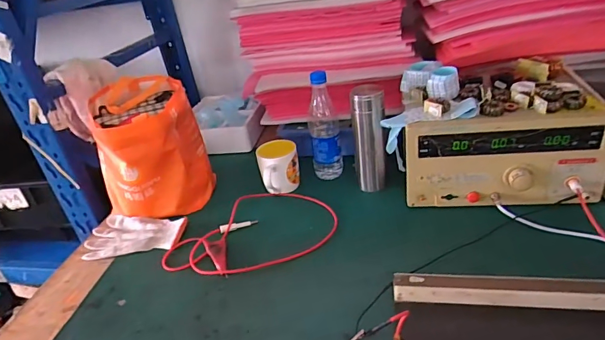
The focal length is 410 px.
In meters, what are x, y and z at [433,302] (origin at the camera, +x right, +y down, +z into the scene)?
(0.177, 0.180, 0.552)

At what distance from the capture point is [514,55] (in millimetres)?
819

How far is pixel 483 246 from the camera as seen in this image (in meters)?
0.712

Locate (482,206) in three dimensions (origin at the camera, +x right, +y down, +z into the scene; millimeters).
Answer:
(314, 64, 710)

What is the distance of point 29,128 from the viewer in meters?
0.782

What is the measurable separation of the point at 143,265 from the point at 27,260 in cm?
58.4

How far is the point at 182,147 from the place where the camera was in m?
0.817

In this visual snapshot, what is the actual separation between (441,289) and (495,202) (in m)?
0.225

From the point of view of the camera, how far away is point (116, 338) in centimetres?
58.8

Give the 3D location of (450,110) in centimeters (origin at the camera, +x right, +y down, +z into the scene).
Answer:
(25.3, -10.2, 69.6)

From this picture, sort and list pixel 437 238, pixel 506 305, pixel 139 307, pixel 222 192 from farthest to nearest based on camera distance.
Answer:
pixel 222 192 > pixel 437 238 > pixel 139 307 > pixel 506 305

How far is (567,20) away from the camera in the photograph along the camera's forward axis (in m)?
0.771

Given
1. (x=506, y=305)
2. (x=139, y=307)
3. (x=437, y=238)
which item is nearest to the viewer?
(x=506, y=305)

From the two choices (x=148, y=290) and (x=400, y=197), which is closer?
(x=148, y=290)

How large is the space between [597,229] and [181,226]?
68.7 centimetres

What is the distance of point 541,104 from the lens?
0.645 metres

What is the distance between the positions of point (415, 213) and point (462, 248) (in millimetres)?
107

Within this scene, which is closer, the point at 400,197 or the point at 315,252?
the point at 315,252

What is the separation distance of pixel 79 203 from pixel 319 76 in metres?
0.573

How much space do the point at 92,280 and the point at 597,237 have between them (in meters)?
0.804

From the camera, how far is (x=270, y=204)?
32.03 inches

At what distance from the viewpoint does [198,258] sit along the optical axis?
0.696 m

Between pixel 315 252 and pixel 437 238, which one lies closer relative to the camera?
pixel 315 252
